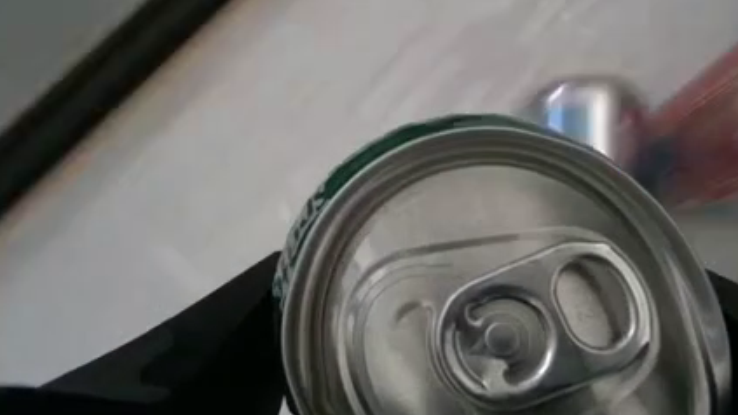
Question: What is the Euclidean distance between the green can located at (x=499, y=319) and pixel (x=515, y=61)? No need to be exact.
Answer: Measured in 3D, the distance from the green can located at (x=499, y=319) to pixel (x=515, y=61) is 21 centimetres.

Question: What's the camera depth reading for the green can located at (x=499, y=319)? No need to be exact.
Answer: From the lens, the green can located at (x=499, y=319) is about 7 centimetres away.

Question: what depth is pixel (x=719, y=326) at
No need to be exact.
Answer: In this image, the depth of pixel (x=719, y=326) is roughly 7 centimetres.

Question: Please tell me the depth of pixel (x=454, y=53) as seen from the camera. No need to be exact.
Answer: Pixel (x=454, y=53) appears at a camera distance of 26 centimetres.

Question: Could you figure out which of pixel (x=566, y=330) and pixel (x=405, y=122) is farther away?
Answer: From the camera's viewpoint, the farther of pixel (x=566, y=330) and pixel (x=405, y=122) is pixel (x=405, y=122).

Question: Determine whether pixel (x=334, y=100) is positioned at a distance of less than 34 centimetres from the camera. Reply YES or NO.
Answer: YES

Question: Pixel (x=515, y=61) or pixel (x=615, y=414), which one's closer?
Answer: For pixel (x=615, y=414) versus pixel (x=515, y=61), closer to the camera is pixel (x=615, y=414).

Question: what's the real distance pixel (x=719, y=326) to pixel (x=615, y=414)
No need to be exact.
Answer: Going straight from pixel (x=719, y=326) to pixel (x=615, y=414) covers 2 centimetres.

